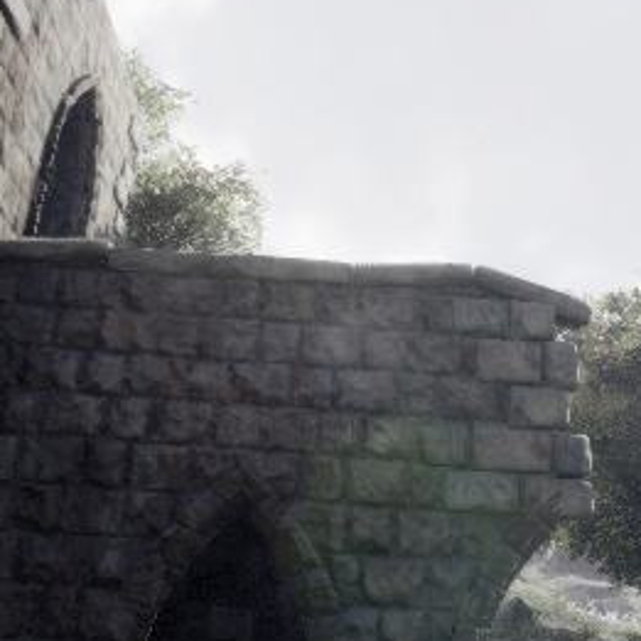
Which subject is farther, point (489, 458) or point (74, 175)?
point (74, 175)

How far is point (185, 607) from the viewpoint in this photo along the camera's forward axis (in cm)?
976

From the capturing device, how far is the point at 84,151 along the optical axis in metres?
11.1

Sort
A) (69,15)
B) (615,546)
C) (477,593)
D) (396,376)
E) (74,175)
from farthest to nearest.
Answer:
(615,546) > (74,175) > (69,15) > (396,376) > (477,593)

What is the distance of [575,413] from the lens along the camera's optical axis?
47.8ft

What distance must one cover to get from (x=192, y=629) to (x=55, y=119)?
6.31 metres

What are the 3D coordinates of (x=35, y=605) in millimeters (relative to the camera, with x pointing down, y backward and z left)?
(2374, -7001, 2411)

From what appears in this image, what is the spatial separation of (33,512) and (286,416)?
2.38 m

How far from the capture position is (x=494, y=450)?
7444 mm

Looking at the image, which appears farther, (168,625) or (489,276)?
(168,625)

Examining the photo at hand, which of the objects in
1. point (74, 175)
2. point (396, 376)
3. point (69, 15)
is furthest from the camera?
point (74, 175)

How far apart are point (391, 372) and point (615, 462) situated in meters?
9.63

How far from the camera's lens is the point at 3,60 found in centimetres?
784

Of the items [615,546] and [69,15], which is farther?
[615,546]

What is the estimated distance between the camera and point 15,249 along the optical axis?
7943 millimetres

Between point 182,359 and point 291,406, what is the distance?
1139 mm

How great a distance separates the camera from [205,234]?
13856 mm

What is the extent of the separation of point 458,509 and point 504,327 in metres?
1.82

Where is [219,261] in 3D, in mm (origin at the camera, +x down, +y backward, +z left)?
(-633, -7965, 1014)

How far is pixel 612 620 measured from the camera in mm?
82081

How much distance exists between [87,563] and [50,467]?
2.99ft

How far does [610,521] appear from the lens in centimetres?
1715

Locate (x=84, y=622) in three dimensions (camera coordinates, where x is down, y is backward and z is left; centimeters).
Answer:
(251, -697, 198)
